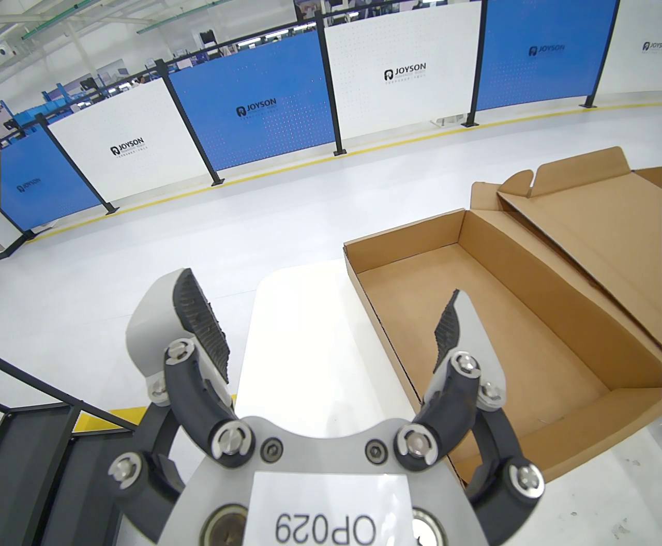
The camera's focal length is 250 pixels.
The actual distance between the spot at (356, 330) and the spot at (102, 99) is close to three hundred eleven centimetres.
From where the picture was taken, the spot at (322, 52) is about one hundred ninety-six centimetres away.
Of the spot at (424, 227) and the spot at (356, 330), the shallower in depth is the spot at (356, 330).
